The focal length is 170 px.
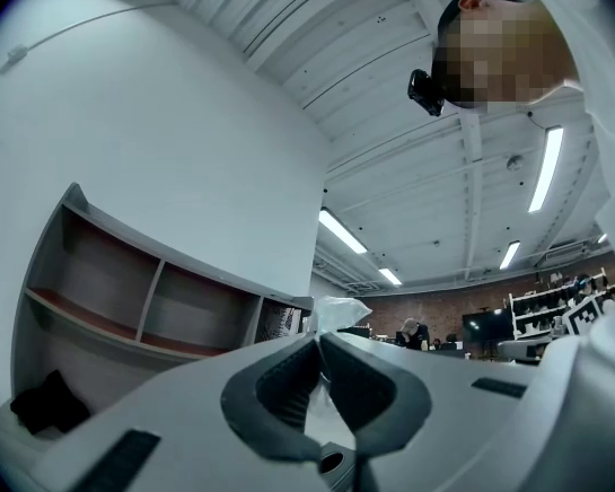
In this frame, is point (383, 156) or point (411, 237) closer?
point (383, 156)

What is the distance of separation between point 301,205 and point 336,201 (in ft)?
5.174

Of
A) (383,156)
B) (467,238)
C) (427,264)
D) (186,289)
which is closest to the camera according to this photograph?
(186,289)

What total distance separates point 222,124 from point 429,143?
1.887 meters

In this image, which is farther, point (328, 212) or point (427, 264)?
point (427, 264)

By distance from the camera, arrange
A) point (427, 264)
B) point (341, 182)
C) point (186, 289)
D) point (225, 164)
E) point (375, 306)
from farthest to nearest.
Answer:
point (375, 306) → point (427, 264) → point (341, 182) → point (225, 164) → point (186, 289)

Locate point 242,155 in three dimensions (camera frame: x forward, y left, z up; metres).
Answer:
(0.771, 0.332, 0.455)

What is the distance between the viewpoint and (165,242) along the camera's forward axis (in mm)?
477

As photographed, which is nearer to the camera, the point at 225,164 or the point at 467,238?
the point at 225,164

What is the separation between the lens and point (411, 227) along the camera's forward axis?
8.752 feet

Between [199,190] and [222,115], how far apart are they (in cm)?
47.8

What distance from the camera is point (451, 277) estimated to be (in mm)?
3850

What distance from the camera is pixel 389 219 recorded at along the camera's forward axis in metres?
2.604

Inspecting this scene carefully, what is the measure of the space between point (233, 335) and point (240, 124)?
40.60 inches

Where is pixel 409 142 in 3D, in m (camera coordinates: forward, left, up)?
(1.464, -1.065, 1.107)

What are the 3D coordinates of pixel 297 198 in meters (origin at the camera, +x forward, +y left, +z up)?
(1.018, 0.064, 0.294)

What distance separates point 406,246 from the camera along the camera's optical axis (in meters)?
3.192

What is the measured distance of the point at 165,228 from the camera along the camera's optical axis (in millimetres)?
483

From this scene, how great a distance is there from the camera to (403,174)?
1825mm

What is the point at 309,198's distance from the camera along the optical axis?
1114mm

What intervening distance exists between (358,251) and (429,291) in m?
3.417

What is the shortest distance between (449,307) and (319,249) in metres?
4.052

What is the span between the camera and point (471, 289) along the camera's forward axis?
348.6 cm
